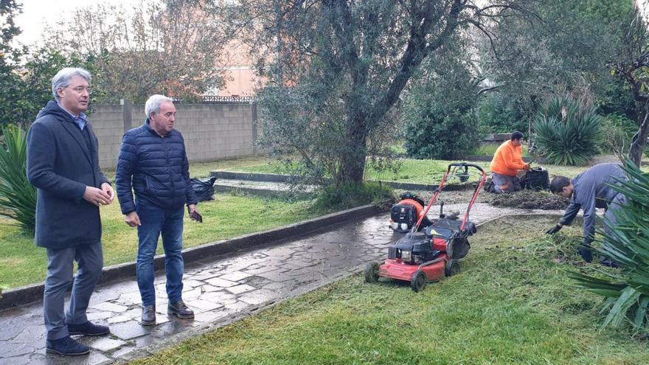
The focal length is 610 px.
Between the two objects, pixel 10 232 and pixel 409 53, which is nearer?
pixel 10 232

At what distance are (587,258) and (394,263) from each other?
2.15 m

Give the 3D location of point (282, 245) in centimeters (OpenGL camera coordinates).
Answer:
(-57, -88, -837)

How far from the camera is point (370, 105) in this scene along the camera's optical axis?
9766 mm

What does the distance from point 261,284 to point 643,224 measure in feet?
12.1

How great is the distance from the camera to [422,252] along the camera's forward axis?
242 inches

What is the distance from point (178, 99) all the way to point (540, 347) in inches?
708

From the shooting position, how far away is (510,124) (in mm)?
24859

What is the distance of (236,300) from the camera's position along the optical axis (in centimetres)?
598

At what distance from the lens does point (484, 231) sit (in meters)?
8.84

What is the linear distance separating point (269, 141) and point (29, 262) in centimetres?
418

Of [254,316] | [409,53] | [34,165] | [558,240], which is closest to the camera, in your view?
[34,165]

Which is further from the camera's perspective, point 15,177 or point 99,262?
point 15,177

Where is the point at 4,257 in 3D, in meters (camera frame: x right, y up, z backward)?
(-3.88, -0.91, -7.35)

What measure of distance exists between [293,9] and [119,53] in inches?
488

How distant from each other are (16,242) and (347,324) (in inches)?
210

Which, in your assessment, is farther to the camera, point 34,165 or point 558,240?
point 558,240

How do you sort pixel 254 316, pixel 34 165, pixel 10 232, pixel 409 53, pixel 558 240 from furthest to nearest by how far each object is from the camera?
1. pixel 409 53
2. pixel 10 232
3. pixel 558 240
4. pixel 254 316
5. pixel 34 165

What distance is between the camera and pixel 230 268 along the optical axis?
716 centimetres

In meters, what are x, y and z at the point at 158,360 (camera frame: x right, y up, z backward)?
(-1.21, -1.29, -4.41)

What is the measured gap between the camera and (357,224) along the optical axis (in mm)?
9797

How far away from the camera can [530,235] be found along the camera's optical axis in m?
8.40

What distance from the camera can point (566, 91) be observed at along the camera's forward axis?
18781 mm
